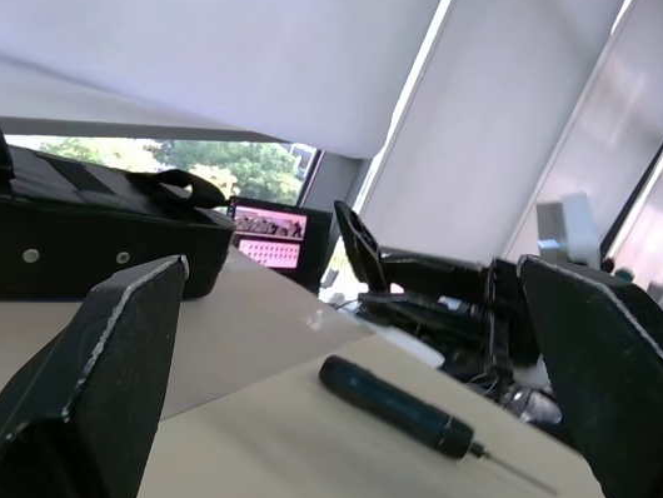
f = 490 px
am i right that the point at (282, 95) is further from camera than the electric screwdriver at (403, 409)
Yep.
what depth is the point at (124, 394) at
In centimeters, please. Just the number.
7.1
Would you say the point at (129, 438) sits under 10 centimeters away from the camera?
Yep.
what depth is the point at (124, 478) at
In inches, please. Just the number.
2.8
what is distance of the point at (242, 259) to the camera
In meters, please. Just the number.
0.763
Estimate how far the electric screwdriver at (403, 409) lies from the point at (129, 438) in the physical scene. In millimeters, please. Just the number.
454
